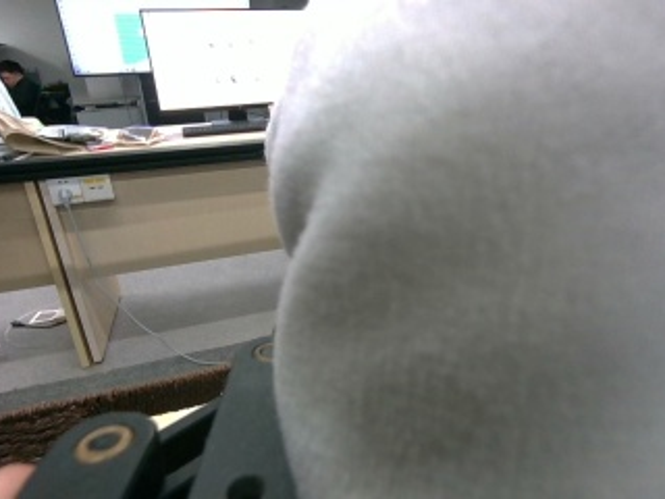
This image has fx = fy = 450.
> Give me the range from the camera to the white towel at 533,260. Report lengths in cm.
approx. 4.8 cm
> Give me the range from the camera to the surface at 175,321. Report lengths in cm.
approx. 193.2 cm
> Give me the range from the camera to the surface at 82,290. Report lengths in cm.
approx. 159.8 cm
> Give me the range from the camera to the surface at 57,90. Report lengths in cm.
approx. 429.3 cm
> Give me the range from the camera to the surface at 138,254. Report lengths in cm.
approx. 158.6 cm
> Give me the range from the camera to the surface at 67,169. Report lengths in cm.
approx. 98.1 cm
